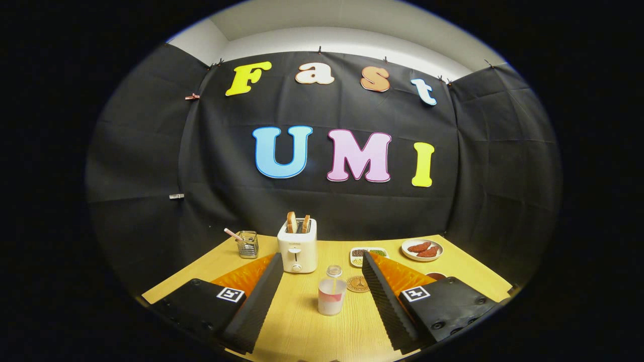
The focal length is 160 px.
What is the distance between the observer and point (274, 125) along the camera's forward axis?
0.787 metres

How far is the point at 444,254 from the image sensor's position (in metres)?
0.537

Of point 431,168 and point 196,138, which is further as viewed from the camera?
point 431,168

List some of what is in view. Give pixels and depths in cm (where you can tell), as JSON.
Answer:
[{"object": "bottle", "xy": [331, 291], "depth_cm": 25.6}, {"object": "tabletop", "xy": [301, 327]}]

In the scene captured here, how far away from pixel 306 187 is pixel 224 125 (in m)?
0.636

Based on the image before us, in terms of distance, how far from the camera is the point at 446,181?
0.938 metres

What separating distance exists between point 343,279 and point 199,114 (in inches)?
49.34

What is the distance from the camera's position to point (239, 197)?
779 mm

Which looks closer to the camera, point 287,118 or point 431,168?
point 287,118

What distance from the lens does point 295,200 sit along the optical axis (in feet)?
2.696

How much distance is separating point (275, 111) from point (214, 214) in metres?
0.740

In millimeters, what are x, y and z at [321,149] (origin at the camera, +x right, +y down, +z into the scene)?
(-24, -226, 820)

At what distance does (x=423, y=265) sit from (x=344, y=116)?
90.9cm

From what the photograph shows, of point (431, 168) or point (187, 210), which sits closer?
point (187, 210)

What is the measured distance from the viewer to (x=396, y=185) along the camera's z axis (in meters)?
0.881

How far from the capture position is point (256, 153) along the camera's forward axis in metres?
0.783

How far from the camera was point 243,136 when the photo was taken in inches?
30.35

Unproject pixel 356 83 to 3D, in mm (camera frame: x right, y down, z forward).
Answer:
(195, -754, 824)
